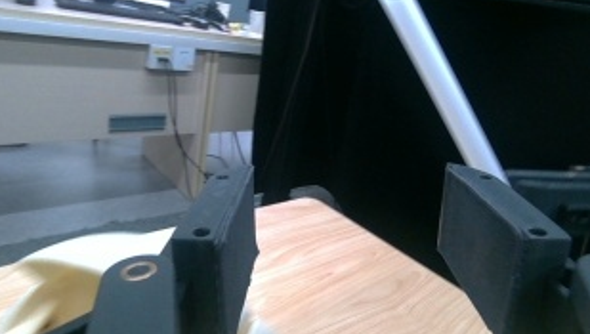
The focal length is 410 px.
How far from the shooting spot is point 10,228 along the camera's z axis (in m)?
1.402

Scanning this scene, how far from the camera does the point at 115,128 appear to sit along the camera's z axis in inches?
58.68

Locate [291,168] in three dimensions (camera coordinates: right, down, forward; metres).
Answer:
(-0.014, 0.008, 1.656)

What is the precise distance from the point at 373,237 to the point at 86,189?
1.472 m

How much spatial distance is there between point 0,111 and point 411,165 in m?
1.289

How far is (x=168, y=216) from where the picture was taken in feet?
5.423

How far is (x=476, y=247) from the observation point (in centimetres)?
8.5

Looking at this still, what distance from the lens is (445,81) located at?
16.9cm

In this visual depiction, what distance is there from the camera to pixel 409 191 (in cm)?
140.2

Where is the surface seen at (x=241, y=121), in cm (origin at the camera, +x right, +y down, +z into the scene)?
(-23.3, -20.1, 182.6)

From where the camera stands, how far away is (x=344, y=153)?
5.283 ft

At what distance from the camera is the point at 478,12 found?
44.81 inches

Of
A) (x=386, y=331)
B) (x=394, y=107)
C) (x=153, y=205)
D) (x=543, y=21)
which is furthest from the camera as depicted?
(x=153, y=205)

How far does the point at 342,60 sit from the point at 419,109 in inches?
13.80

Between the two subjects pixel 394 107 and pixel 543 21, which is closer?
pixel 543 21

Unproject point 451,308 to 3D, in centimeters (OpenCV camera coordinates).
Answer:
(19.8, 17.8, 51.3)

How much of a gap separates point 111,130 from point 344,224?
1.122 metres

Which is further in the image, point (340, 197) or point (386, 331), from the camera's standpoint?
point (340, 197)

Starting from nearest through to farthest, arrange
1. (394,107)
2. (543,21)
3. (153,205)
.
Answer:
(543,21), (394,107), (153,205)

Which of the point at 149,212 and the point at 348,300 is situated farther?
the point at 149,212

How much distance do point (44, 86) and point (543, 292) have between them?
1.498m

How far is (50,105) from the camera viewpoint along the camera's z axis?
132.6 centimetres

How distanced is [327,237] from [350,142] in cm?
100.0
